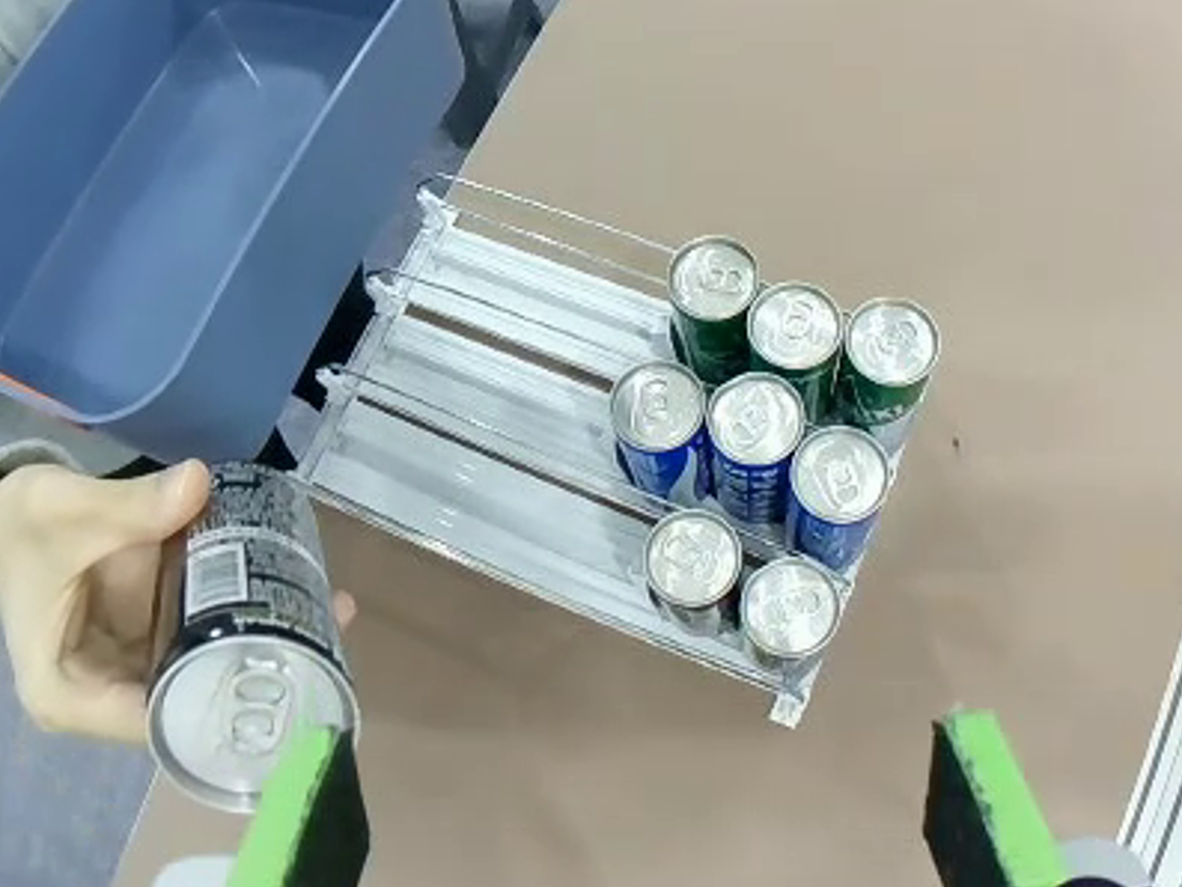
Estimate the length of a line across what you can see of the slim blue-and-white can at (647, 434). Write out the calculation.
Actual size ≈ 4.7 cm
Endpoints: (615, 436), (705, 431)
Size in pixels = √((705 - 615)² + (436 - 431)²) = 90 px
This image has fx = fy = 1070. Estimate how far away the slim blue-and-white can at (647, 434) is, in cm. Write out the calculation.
Depth = focal length × actual size / size in pixels = 1070 × 4.7 / 90 = 55.9 cm
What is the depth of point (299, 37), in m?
0.582
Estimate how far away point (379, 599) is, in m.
0.687
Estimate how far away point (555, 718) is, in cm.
65.2
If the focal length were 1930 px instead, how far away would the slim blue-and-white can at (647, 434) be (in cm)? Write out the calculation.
Depth = focal length × actual size / size in pixels = 1930 × 4.7 / 90 = 100.8 cm
